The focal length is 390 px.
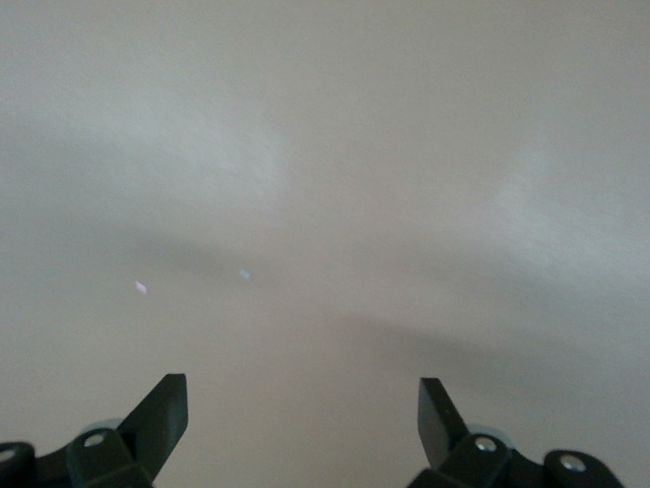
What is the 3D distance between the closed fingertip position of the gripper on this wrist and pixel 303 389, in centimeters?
21.8

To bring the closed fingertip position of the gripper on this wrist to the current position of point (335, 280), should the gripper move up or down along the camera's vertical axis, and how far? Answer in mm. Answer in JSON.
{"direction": "up", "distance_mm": 34}

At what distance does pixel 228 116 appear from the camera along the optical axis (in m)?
0.346

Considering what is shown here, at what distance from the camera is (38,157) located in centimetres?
35.8

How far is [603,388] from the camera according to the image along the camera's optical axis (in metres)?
0.356

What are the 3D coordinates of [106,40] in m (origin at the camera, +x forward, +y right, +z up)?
(0.344, -0.196, 0.183)

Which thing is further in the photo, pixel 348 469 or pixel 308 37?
pixel 348 469

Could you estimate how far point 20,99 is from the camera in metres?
0.353

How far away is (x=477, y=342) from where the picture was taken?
0.357 metres

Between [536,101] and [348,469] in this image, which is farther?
[348,469]

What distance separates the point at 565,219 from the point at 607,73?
0.124m

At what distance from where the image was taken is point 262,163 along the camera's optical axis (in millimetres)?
349

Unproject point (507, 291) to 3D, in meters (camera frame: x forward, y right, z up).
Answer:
(0.351, 0.160, -0.038)

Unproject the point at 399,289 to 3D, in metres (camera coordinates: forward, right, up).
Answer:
(0.355, 0.064, -0.037)

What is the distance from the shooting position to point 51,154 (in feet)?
1.172

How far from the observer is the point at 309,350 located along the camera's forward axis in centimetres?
36.6

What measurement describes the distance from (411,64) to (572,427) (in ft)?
1.176

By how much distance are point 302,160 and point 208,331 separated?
0.593 feet

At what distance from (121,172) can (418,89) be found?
0.901 ft

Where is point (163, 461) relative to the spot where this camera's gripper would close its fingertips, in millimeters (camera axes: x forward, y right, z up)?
(-35, -44, -8)

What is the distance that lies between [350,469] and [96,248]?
0.319 meters

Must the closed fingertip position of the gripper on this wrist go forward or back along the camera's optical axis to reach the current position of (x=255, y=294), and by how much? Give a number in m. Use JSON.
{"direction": "forward", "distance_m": 0.198}

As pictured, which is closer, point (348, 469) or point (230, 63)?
point (230, 63)

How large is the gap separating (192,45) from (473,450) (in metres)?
0.366

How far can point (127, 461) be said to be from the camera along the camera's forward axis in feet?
0.304
